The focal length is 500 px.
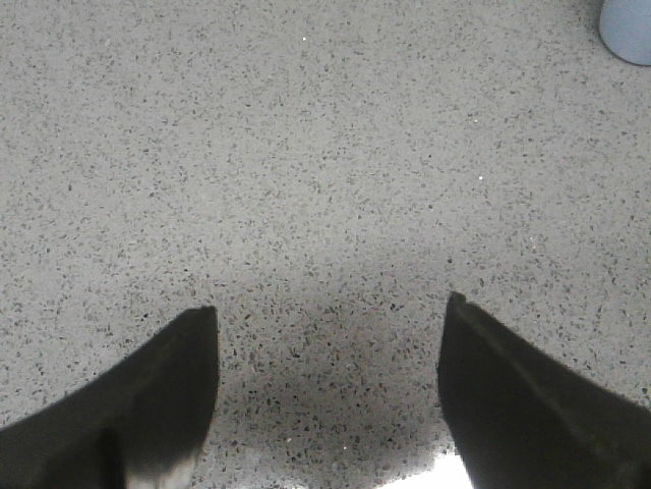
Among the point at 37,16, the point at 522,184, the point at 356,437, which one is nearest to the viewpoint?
the point at 356,437

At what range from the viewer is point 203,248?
28.3 centimetres

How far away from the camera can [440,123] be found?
308 mm

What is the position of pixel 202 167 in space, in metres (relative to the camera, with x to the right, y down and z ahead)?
(-0.074, -0.033, 0.301)

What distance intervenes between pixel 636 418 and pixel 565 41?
317 mm

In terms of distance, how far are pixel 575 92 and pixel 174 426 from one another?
0.312 meters

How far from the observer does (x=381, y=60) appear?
1.070ft

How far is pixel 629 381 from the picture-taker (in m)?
0.253

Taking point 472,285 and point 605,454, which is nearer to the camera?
point 605,454

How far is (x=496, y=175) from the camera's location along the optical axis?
0.967ft

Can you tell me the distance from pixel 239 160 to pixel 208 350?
0.677ft

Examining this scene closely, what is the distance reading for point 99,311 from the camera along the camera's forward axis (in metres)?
0.271

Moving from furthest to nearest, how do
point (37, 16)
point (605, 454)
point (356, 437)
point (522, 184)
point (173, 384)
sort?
point (37, 16) > point (522, 184) > point (356, 437) > point (173, 384) > point (605, 454)

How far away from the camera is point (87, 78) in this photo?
0.326m

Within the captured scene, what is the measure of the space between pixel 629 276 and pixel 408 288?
0.391 feet

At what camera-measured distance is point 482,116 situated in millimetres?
309

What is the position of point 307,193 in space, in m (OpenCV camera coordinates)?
(-0.011, -0.017, 0.294)

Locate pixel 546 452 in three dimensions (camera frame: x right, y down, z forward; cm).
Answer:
(3.2, 3.4, 7.4)

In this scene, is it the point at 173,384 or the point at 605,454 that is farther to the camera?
the point at 173,384

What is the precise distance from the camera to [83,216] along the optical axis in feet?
0.956

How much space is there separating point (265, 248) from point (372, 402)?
0.329 feet

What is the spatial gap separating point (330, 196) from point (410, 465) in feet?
0.480

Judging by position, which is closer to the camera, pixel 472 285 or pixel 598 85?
pixel 472 285
